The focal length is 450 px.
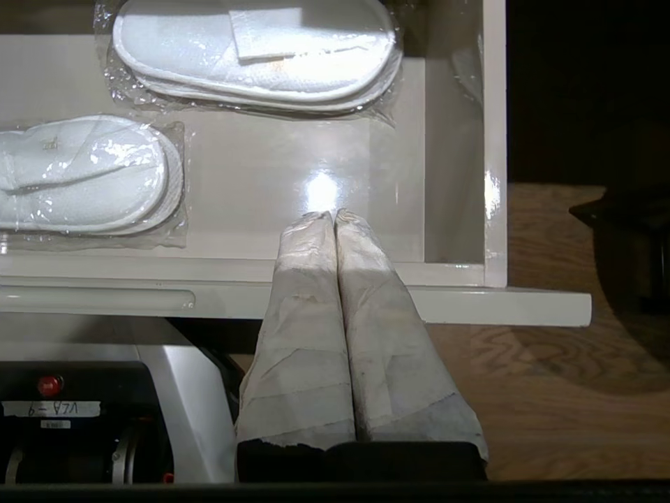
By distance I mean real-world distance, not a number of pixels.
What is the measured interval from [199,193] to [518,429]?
722mm

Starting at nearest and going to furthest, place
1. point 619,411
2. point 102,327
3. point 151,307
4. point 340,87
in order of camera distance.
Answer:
1. point 151,307
2. point 340,87
3. point 102,327
4. point 619,411

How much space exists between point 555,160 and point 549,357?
36.4 centimetres

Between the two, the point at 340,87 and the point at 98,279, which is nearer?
the point at 98,279

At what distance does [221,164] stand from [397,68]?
0.190 m

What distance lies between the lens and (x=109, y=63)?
0.433 m

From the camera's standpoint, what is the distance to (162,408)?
0.552 meters

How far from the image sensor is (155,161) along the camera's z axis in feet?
1.315

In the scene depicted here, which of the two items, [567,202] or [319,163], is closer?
[319,163]

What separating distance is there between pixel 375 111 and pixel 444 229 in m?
0.145

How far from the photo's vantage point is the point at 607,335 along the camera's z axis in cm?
86.7

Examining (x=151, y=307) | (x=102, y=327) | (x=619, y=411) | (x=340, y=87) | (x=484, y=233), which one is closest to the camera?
(x=151, y=307)

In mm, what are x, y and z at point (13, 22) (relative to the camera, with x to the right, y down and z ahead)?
(-327, -234, 429)

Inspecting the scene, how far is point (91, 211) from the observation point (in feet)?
1.288

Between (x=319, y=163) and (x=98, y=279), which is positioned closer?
(x=98, y=279)

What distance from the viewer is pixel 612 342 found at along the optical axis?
0.867m

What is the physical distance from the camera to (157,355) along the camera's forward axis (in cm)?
55.8

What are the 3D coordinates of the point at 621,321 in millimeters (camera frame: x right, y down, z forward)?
(523, 128, 871)

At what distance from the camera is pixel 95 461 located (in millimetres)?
582

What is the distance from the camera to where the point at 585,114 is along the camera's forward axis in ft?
2.909

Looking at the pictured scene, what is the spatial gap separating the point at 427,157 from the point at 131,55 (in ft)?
0.977

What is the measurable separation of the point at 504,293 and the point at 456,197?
0.129 metres

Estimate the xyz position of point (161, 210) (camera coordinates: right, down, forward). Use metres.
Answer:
(-0.165, -0.039, 0.416)
